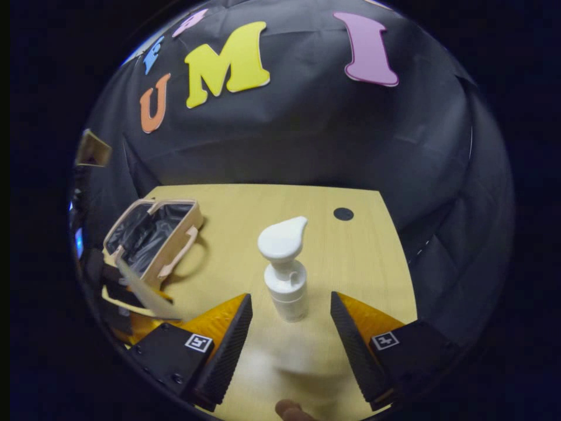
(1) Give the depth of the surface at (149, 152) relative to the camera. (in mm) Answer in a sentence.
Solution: The surface at (149, 152) is at a depth of 783 millimetres.
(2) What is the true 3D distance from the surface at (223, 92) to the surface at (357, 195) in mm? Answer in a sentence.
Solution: The distance of the surface at (223, 92) from the surface at (357, 195) is about 614 millimetres.
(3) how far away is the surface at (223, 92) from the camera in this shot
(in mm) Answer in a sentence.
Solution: Looking through the camera, the surface at (223, 92) is about 529 millimetres away.
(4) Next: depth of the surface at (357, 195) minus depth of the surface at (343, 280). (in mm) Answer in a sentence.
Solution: The surface at (357, 195) is more remote from the camera than the surface at (343, 280) by 253 millimetres.
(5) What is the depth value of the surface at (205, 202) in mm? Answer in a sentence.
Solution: From the lens, the surface at (205, 202) is about 660 millimetres away.
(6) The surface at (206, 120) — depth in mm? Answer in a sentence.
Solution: The camera is separated from the surface at (206, 120) by 612 millimetres.
